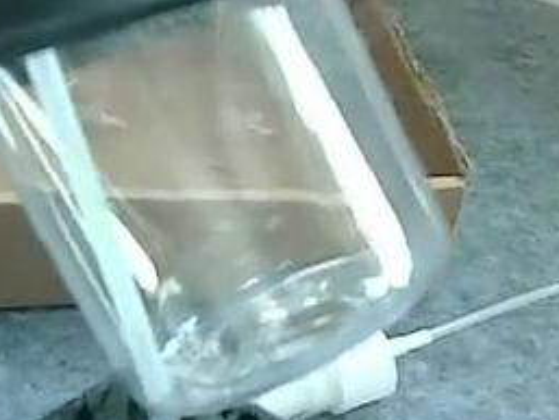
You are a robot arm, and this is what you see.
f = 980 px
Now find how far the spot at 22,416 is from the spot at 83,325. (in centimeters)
3.7 cm
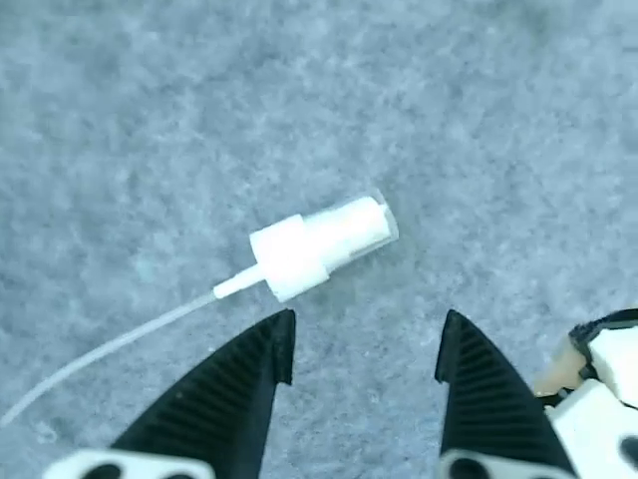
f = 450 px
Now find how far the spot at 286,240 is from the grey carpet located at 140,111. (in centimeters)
5.3 cm
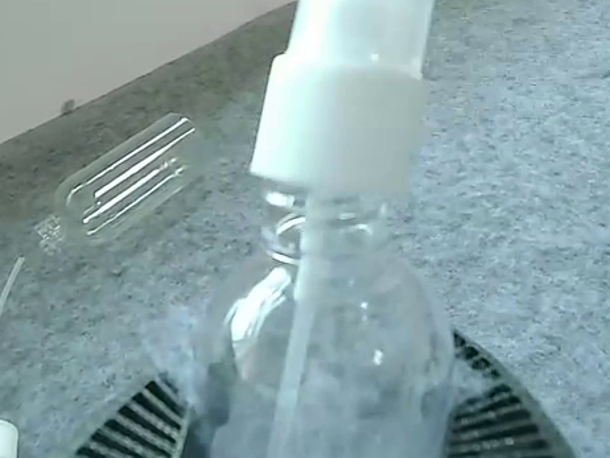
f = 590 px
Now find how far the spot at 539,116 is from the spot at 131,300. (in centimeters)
26.6 cm
